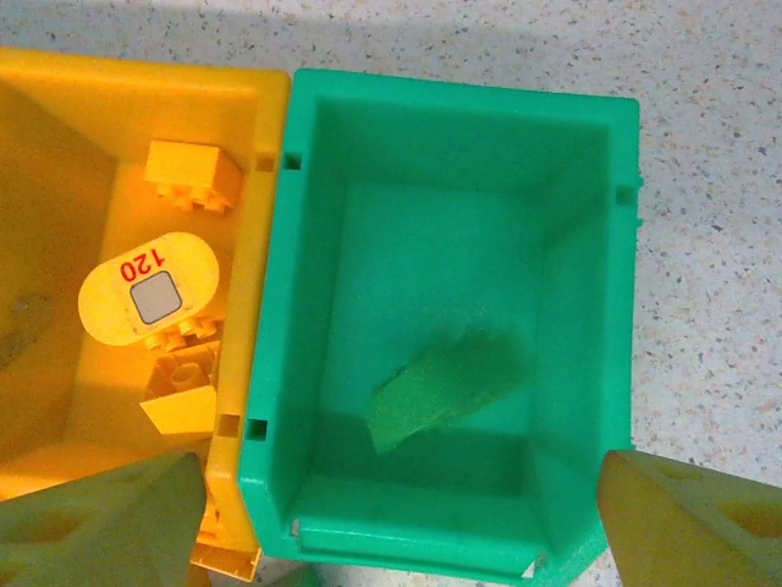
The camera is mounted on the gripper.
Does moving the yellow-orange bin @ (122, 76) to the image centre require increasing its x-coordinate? Yes.
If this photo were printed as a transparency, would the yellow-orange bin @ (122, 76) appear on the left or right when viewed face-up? Left.
